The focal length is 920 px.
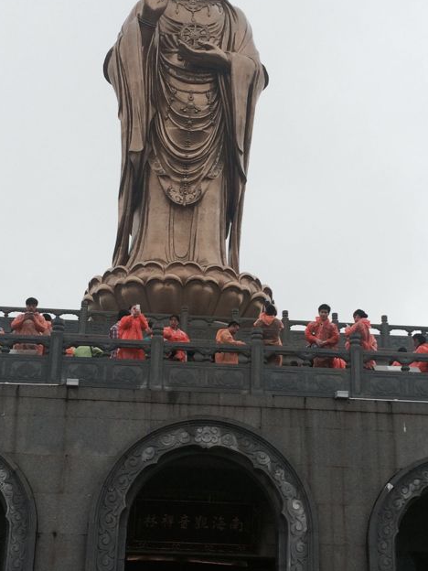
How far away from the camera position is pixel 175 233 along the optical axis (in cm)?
1717

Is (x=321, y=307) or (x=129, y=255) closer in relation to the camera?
(x=321, y=307)

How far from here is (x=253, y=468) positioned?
38.1 ft

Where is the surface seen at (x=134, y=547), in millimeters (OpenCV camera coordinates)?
(-1154, 3819, 13265)

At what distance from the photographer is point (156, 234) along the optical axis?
17134mm

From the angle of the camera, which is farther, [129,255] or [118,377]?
[129,255]

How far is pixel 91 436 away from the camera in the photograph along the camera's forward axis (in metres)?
11.7

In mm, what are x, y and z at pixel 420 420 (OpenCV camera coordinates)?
(2696, 1766, 12032)

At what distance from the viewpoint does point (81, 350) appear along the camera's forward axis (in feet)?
41.9

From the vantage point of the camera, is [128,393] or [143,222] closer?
[128,393]

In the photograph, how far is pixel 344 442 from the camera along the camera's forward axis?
11.8 metres

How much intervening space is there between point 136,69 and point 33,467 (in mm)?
9215

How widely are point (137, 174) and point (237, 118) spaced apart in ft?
7.19

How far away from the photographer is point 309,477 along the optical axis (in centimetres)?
1160

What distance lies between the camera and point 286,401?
1203cm

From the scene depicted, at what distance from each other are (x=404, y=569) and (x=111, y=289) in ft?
22.1

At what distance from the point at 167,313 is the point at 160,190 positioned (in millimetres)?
2820

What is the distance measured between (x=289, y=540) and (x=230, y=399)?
195 centimetres

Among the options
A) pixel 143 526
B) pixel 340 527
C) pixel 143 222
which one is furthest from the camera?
pixel 143 222

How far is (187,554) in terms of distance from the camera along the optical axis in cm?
1328

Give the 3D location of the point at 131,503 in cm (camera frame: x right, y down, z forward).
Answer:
(-104, 274, 1145)

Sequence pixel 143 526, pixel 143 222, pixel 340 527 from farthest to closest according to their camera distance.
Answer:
pixel 143 222, pixel 143 526, pixel 340 527

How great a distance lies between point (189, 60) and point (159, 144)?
5.75 ft
